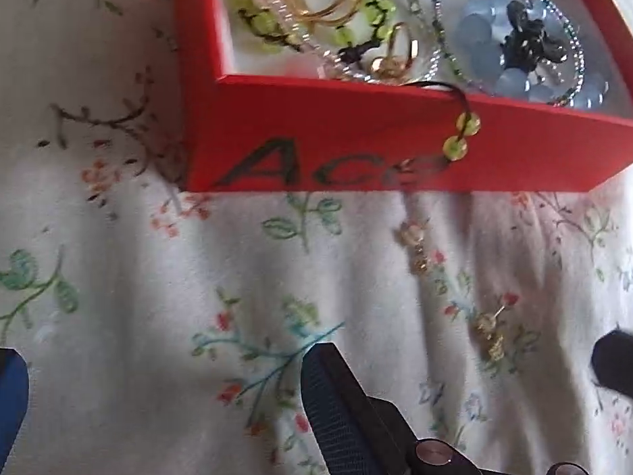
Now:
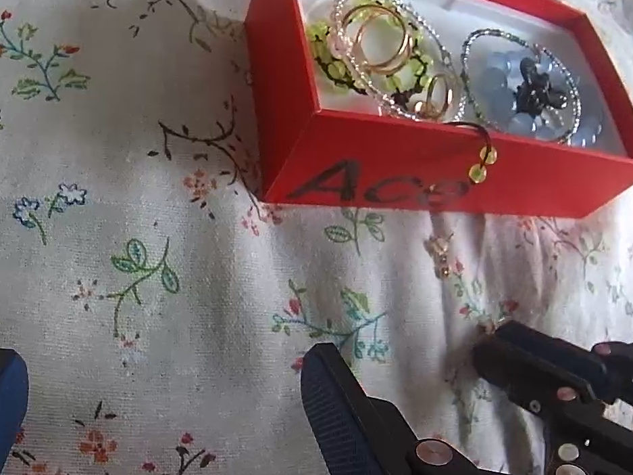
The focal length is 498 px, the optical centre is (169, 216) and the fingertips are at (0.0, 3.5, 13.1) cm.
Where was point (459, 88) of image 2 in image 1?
[431, 41]
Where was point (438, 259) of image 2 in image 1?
[413, 251]
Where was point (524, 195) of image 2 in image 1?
[518, 168]
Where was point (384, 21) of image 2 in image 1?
out of view
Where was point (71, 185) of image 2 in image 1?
out of view
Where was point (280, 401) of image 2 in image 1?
[204, 440]
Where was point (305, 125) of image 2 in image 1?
[209, 96]
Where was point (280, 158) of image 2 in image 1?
[195, 138]
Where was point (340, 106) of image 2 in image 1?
[264, 69]
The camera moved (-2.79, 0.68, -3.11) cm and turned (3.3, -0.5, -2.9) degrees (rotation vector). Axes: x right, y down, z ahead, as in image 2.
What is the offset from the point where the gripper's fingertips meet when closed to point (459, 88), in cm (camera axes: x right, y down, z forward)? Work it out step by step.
Match in image 1: (431, 41)
Lens distortion: too large to triangulate
Depth by eye ≈ 16.5 cm
Right of the camera ≈ 11.3 cm
Down from the camera ≈ -5.0 cm
Offset = (right, down, depth) − fingertips = (11.3, -5.0, 16.5) − (0.0, 3.5, 13.1) = (11.3, -8.5, 3.4) cm
Would closing now pinch that exact spot? no
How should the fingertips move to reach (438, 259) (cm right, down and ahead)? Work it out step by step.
Match in image 1: (413, 251)
Lens distortion: significant, but it mostly cancels in the depth
Corrected for the turn = (413, 251) rotated by (-3.3, 0.5, 2.9) degrees = (417, 293)
Parallax in y = 293 − 259 = 34 px
Pixels from centre = 293 − 216 = 77 px
Depth = (focal length × move down − pixels from centre × move ahead) ÷ parallax = (498 × 0.68 − 77 × (-3.11)) ÷ 34 = (338.64 − (-239.47)) ÷ 34 = 578.11 ÷ 34 = 17.0 cm
Right of the camera ≈ 10.3 cm
Down from the camera ≈ 1.6 cm
Offset = (right, down, depth) − fingertips = (10.3, 1.6, 17.0) − (0.0, 3.5, 13.1) = (10.3, -1.9, 3.9) cm
Would closing now pinch that exact spot? no
